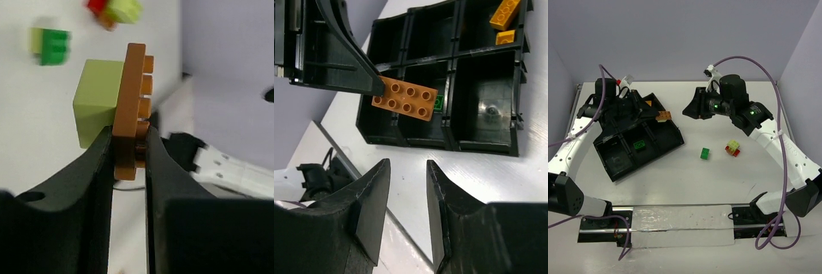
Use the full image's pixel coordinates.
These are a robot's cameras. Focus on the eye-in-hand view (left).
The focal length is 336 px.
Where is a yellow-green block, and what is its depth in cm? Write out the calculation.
Pixel: (95, 108)
Edges: (73, 99), (116, 106)
Size in the image = sqrt((116 - 73)**2 + (106 - 99)**2) = 44 px
True size ~ 1.9 cm
Depth = focal length * true size / size in the image = 336 * 1.9 / 44 = 14.5 cm
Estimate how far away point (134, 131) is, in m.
0.13
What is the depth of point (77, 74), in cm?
51.8
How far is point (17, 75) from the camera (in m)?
0.42
